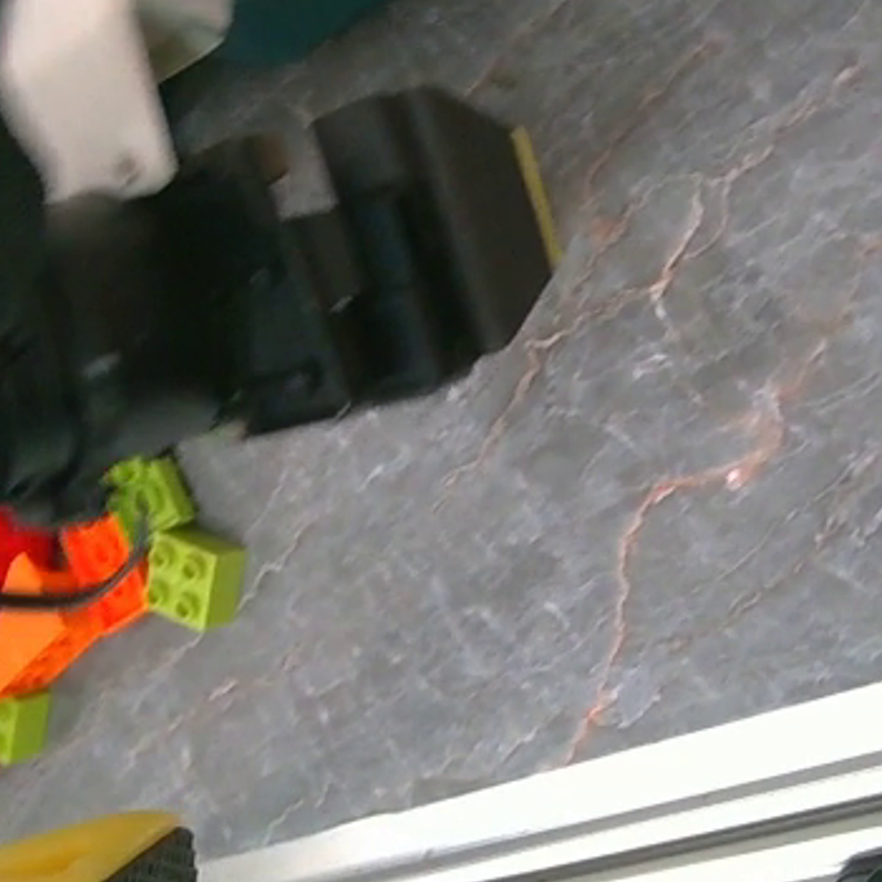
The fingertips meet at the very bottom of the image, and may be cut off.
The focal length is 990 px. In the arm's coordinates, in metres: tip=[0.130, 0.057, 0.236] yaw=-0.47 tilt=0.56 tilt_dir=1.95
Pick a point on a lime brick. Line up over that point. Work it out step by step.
Lime brick: at (197, 568)
Going straight down, the gripper lands at: (860, 532)
Error right in the picture ≈ -0.242 m
Error up in the picture ≈ -0.025 m
Picture right, in the arm's axes = (cos(yaw), sin(yaw)) = (cos(-0.47), sin(-0.47)) = (0.892, -0.453)
Picture up, in the arm's axes = (-sin(yaw), cos(yaw)) = (0.453, 0.892)
Move = error right × picture right + error up × picture up = -0.242 × (0.892, -0.453) + (-0.025) × (0.453, 0.892) = (-0.227, 0.087) m
Target = tip + move = (0.130, 0.057) + (-0.227, 0.087) = (-0.097, 0.144) m
Distance to move = √((-0.227)² + 0.087²) = 0.243 m
Lined up before moving (within 0.02 m)? 0.243 ≥ 0.02, so no
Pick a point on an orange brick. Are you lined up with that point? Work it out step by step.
Orange brick: at (97, 548)
Going straight down, the gripper lands at: (860, 532)
Error right in the picture ≈ -0.308 m
Error up in the picture ≈ -0.023 m
Picture right, in the arm's axes = (cos(yaw), sin(yaw)) = (cos(-0.47), sin(-0.47)) = (0.892, -0.453)
Picture up, in the arm's axes = (-sin(yaw), cos(yaw)) = (0.453, 0.892)
Move = error right × picture right + error up × picture up = -0.308 × (0.892, -0.453) + (-0.023) × (0.453, 0.892) = (-0.285, 0.119) m
Target = tip + move = (0.130, 0.057) + (-0.285, 0.119) = (-0.155, 0.176) m
Distance to move = √((-0.285)² + 0.119²) = 0.309 m
Lined up (within 0.02 m)? 0.309 ≥ 0.02, so no
